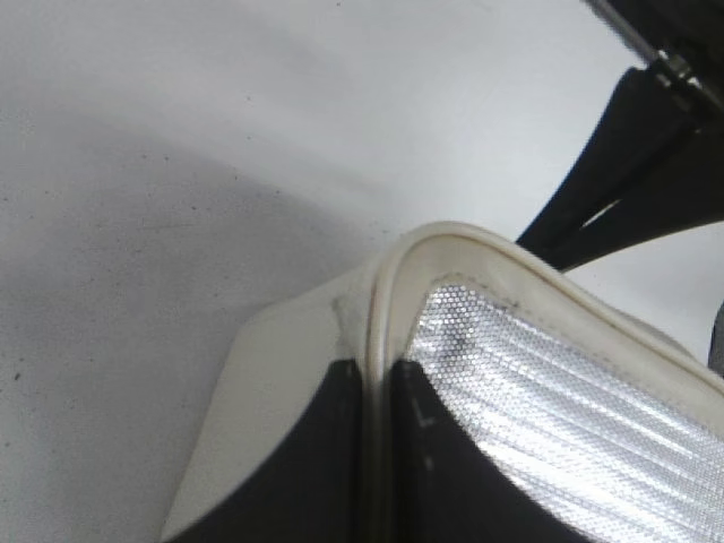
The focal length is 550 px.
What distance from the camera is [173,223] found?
249 millimetres

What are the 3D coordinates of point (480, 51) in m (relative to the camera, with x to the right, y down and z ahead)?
(0.070, -0.119, 0.332)

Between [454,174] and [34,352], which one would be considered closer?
[34,352]

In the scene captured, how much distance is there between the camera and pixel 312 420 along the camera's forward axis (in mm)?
91

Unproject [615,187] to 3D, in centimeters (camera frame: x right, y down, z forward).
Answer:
(8.1, -2.1, 17.8)

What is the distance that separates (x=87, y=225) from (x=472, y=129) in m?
0.205

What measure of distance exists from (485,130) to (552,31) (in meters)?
0.092

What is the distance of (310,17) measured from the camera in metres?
0.294

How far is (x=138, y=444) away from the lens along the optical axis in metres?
0.227

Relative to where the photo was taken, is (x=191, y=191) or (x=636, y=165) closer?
(x=636, y=165)

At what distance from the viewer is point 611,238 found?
18.3 centimetres

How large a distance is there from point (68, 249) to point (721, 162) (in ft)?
0.777

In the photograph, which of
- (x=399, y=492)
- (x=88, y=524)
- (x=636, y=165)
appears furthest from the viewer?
(x=88, y=524)

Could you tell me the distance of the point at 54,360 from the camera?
22.2 cm

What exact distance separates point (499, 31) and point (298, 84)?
13.8cm

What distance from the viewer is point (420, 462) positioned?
80 mm

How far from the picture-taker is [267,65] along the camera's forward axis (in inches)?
11.04

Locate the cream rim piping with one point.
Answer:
(390, 284)
